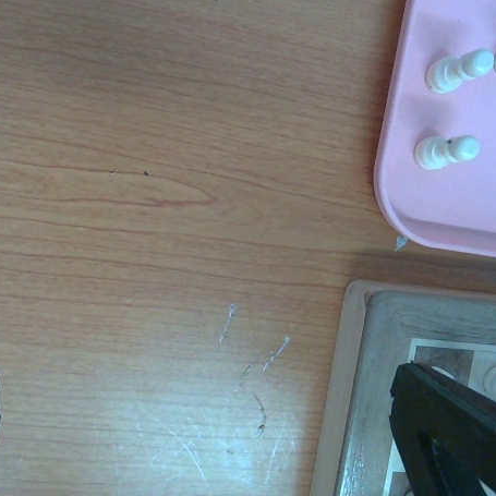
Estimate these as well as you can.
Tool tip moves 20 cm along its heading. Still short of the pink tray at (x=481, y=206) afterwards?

No.

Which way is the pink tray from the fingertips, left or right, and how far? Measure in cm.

Right: 14.4 cm.

